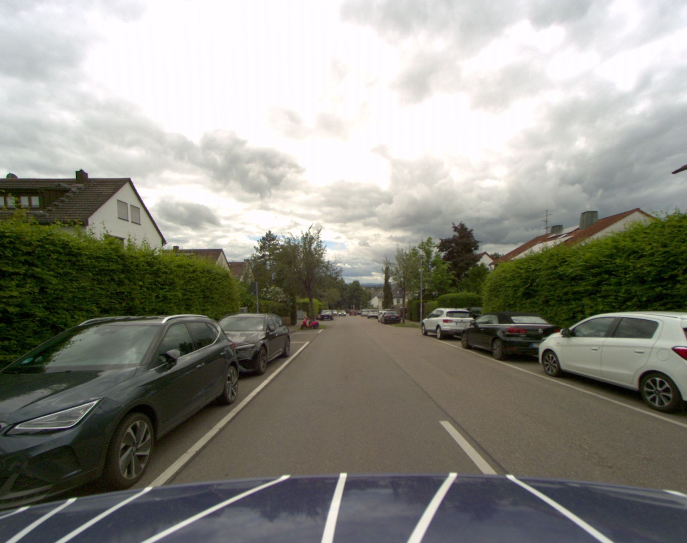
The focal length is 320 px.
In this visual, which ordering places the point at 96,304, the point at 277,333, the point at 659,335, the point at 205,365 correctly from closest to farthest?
the point at 205,365 < the point at 659,335 < the point at 96,304 < the point at 277,333

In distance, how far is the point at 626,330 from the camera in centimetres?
528

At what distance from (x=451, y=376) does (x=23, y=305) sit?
848cm

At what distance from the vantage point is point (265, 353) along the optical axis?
8016mm

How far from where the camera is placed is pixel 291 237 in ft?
99.8

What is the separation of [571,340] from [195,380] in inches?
277

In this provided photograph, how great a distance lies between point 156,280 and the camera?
896 centimetres

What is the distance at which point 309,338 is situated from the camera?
18565 millimetres

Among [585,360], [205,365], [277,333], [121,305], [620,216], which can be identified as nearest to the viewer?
[205,365]

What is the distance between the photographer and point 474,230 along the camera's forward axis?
152 ft

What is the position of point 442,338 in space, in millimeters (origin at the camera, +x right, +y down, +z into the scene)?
(4647, 3169, 15000)

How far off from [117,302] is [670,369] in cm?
1039

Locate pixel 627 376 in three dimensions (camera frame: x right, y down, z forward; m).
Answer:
(4.56, 1.68, 5.03)

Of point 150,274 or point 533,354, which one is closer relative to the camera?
point 533,354

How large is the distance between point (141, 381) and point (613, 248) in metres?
12.8

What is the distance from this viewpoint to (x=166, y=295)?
31.6ft

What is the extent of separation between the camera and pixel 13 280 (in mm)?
5074

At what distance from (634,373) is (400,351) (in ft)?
26.7

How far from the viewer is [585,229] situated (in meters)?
30.1

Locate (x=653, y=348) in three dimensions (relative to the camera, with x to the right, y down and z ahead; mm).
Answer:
(4541, 1130, 4645)

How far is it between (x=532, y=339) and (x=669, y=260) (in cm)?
389

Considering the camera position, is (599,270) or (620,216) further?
(620,216)

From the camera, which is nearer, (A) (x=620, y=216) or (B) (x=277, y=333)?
(B) (x=277, y=333)
